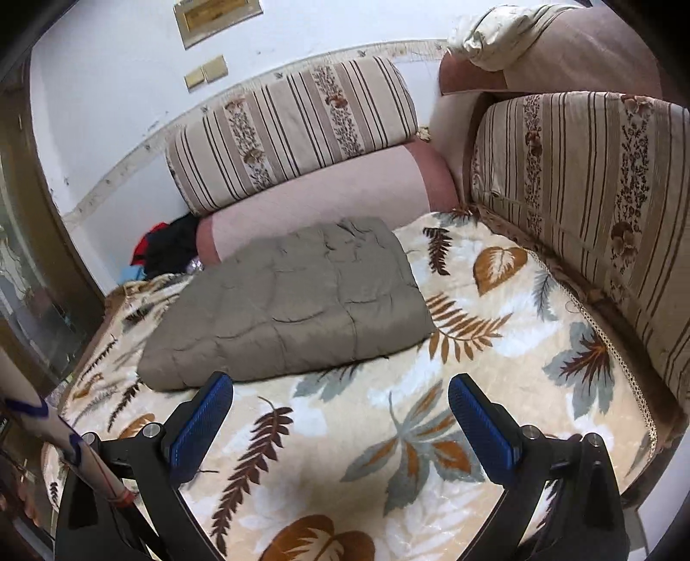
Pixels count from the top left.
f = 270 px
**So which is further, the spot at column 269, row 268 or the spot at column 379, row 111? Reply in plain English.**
When the spot at column 269, row 268 and the spot at column 379, row 111 are compared by camera distance, the farther is the spot at column 379, row 111.

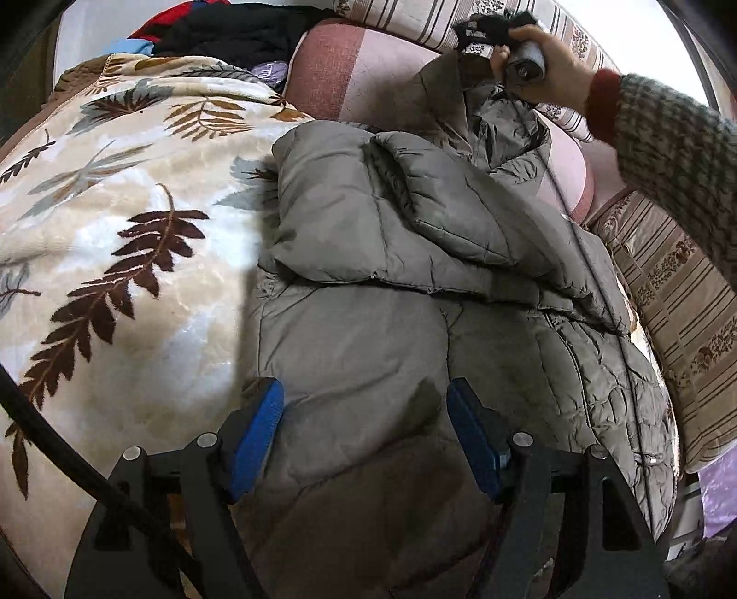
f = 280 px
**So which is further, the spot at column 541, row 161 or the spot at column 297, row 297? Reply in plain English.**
When the spot at column 541, row 161 and the spot at column 297, row 297 are compared by camera distance, the farther is the spot at column 541, row 161.

